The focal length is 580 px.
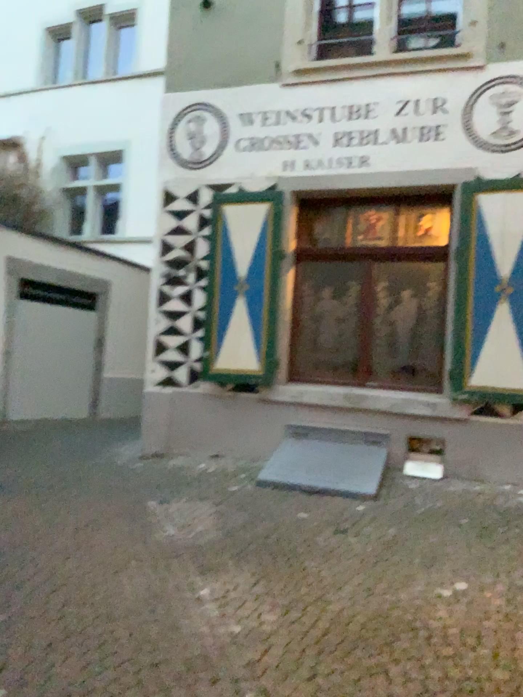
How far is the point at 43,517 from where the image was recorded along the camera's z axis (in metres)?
3.84

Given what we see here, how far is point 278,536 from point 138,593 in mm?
1164

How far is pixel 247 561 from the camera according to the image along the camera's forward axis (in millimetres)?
3418

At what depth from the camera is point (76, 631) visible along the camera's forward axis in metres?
2.47

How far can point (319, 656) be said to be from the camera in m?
2.42

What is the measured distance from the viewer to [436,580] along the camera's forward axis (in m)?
3.15

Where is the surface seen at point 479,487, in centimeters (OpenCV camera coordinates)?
(182, 122, 485)

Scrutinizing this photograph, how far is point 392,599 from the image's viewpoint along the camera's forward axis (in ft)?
9.64

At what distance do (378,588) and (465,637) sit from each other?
22.4 inches

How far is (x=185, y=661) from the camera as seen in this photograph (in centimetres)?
234

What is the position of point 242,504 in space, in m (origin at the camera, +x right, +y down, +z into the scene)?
(-0.14, 1.25, 4.48)

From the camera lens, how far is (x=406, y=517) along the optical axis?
4.18 meters

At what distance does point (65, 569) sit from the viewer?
122 inches

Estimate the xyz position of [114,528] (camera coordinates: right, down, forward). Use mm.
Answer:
(-957, 1228, 3820)
